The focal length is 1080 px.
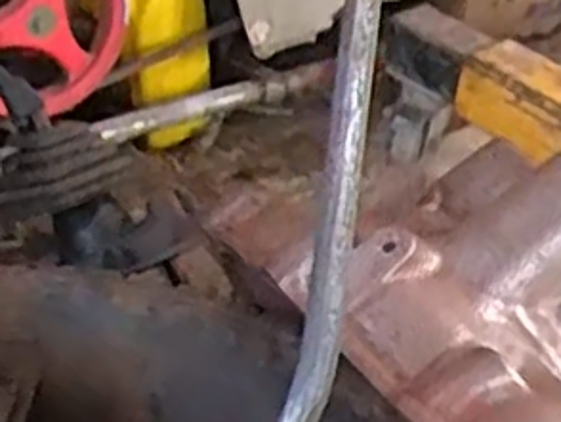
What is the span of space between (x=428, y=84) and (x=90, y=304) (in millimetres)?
567

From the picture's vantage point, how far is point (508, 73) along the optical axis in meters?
1.123

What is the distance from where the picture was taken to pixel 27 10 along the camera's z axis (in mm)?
1023

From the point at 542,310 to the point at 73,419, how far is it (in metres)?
0.330

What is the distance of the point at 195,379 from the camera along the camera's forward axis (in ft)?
2.464

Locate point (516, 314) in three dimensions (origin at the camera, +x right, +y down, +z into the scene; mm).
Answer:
(126, 56, 582)

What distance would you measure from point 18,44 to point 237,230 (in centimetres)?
46.5

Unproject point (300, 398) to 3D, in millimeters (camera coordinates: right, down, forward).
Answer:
(9, 86, 495)

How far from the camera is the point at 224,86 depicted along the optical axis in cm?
119.3

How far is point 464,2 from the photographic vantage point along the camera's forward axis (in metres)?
1.384

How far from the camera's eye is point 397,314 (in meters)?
0.553

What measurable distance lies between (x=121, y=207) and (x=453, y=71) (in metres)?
0.466

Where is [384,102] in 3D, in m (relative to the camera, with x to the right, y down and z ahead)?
(0.122, -0.127, 1.289)

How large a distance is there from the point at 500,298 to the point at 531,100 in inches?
22.09

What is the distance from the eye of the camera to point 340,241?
0.477 m

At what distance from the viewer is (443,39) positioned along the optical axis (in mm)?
1201

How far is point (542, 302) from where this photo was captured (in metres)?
0.596
